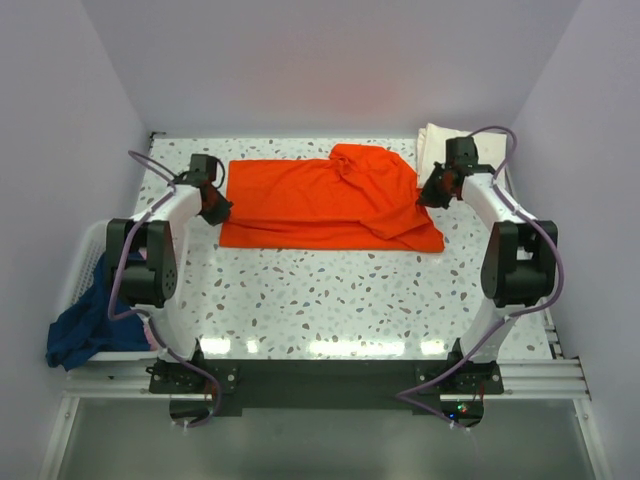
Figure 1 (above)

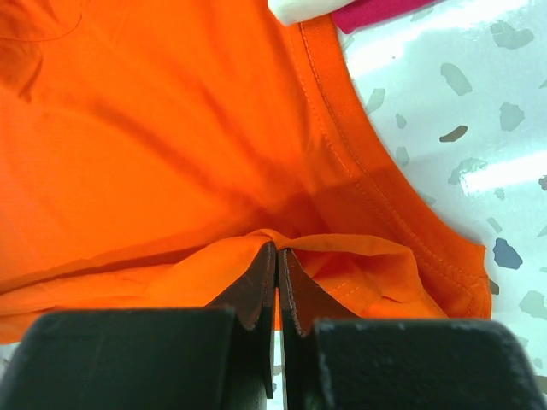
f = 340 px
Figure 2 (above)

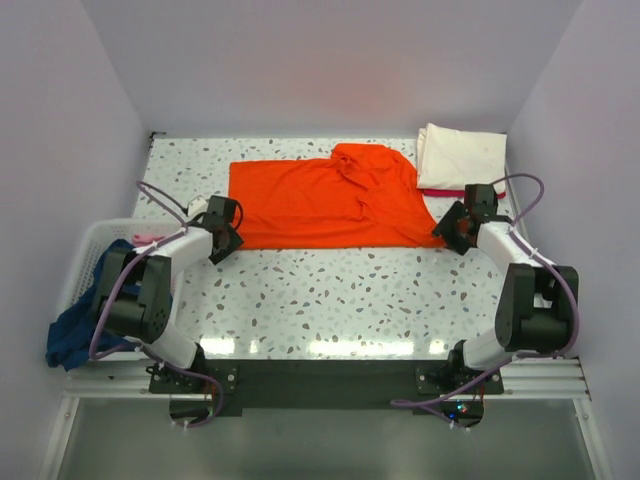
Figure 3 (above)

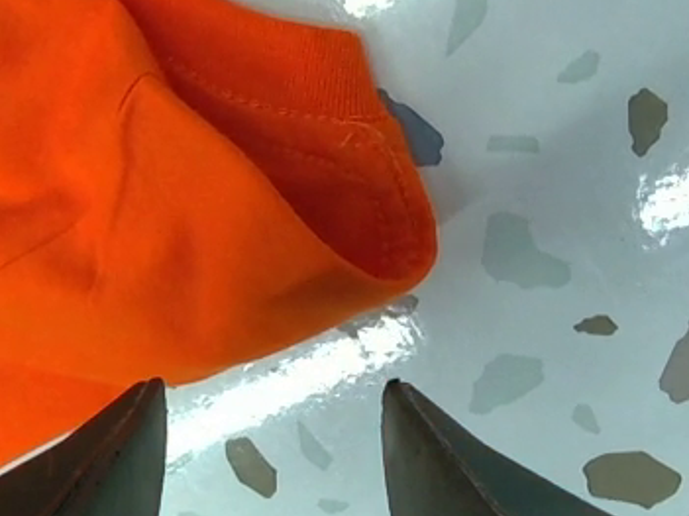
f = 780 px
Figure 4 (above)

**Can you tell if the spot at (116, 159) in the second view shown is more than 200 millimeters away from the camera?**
yes

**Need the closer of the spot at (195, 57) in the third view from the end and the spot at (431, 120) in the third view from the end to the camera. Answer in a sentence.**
Pretty sure it's the spot at (431, 120) in the third view from the end.

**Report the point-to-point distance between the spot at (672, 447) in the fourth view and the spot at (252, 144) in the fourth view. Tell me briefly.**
approx 120 millimeters

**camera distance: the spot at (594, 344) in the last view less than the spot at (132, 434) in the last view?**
no

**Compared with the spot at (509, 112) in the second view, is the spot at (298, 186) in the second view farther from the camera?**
yes

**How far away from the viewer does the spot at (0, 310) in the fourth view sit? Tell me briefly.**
About 188 millimeters from the camera.

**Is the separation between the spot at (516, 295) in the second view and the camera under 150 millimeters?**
no

